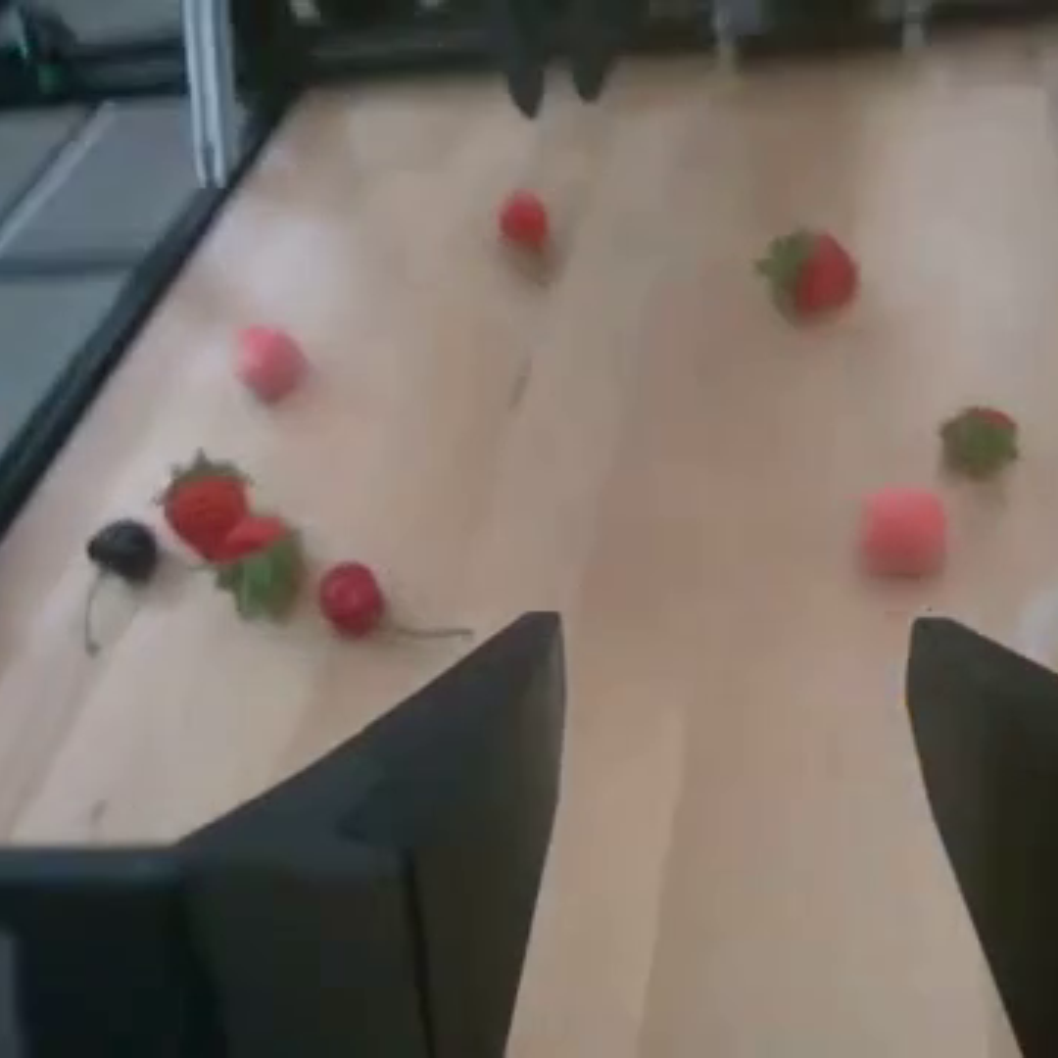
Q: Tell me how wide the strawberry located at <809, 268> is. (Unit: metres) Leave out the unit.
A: 0.037
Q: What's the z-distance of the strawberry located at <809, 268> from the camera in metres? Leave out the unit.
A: 0.416
